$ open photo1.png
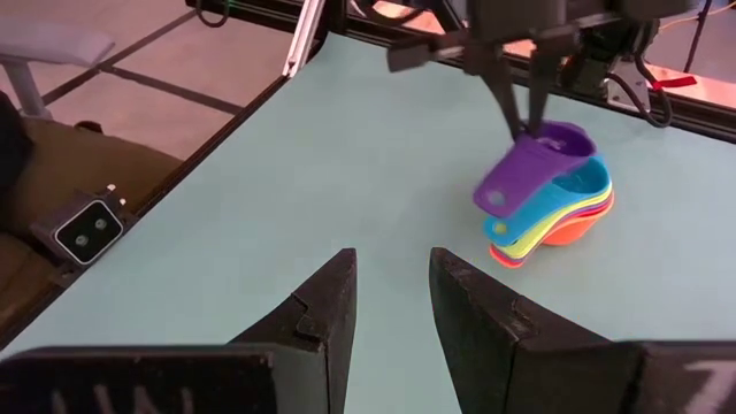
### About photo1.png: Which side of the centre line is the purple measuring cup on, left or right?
Right

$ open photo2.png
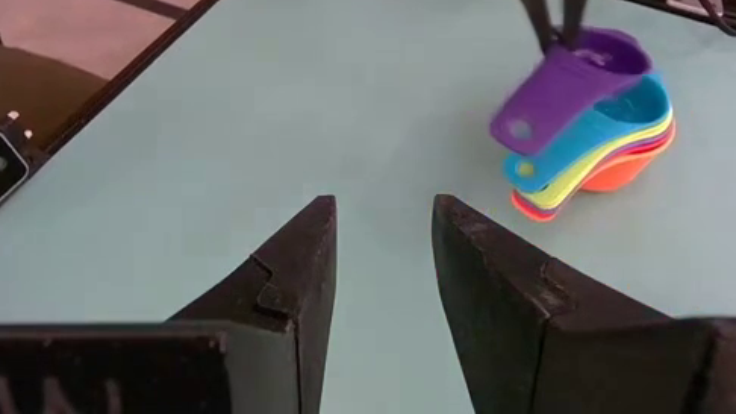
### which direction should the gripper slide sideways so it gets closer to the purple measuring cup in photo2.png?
Right

